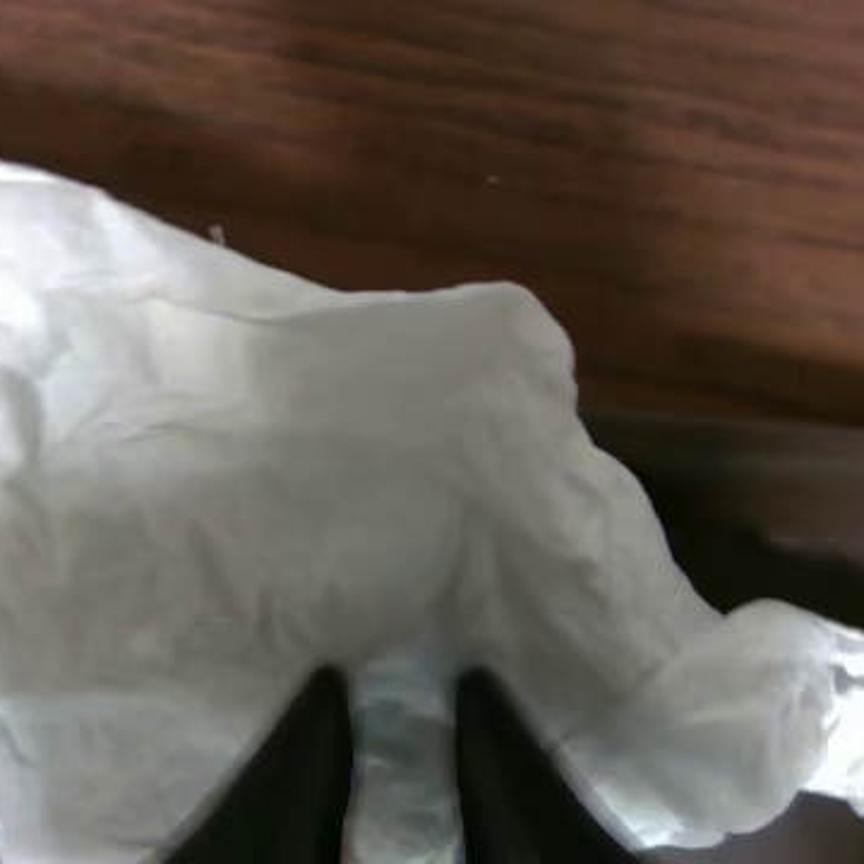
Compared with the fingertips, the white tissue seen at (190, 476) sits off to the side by 20 mm to the left.
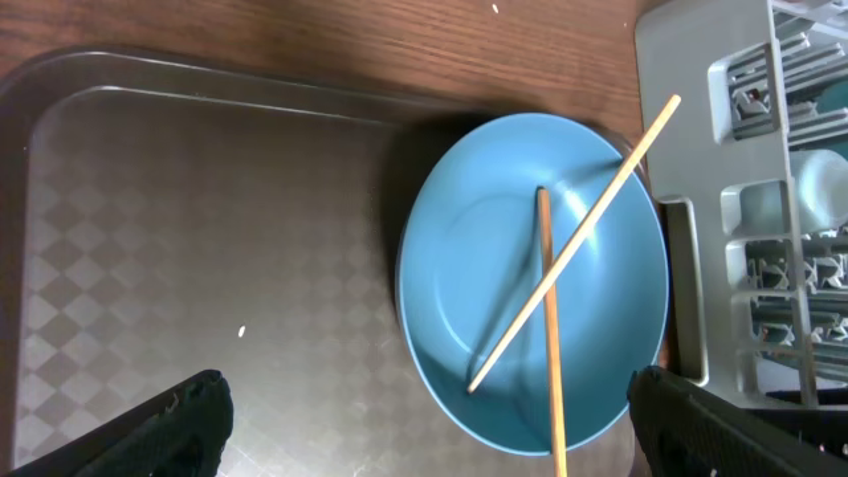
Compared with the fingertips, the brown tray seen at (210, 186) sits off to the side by 115 mm to the left.
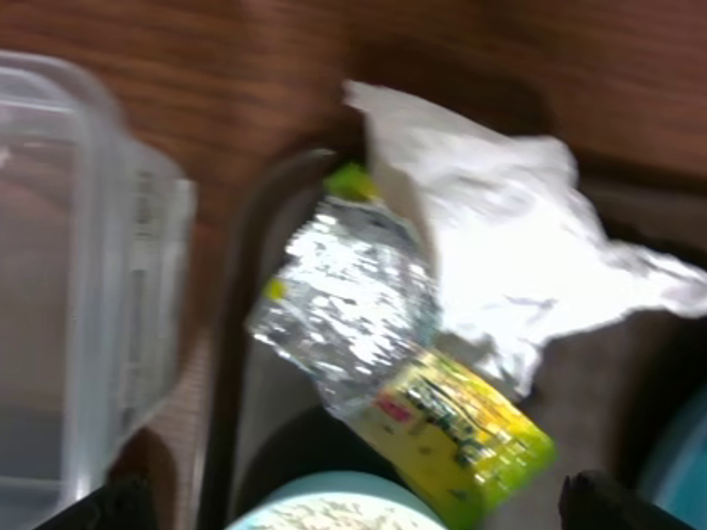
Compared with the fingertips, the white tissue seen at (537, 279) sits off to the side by 71 mm to the right.
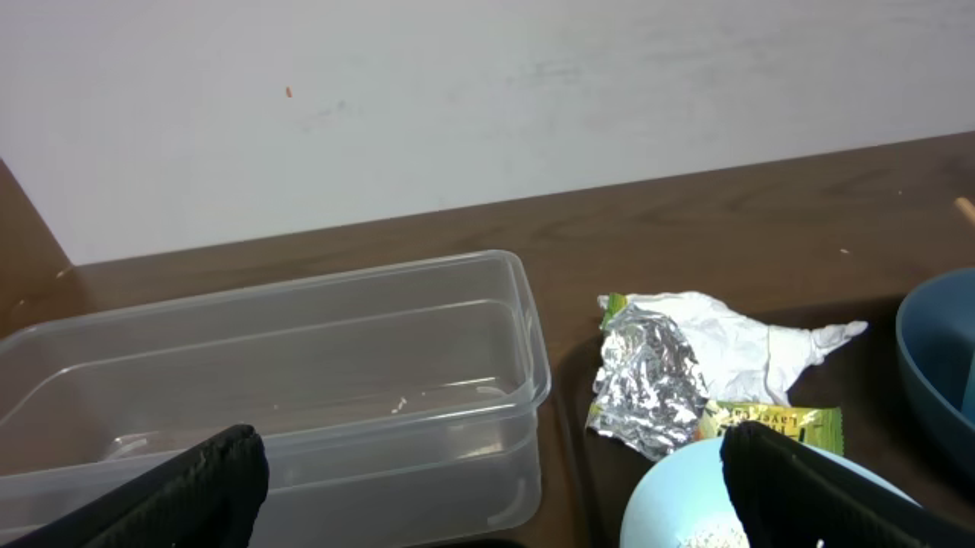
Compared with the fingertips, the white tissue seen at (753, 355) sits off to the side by 163 mm to the right.
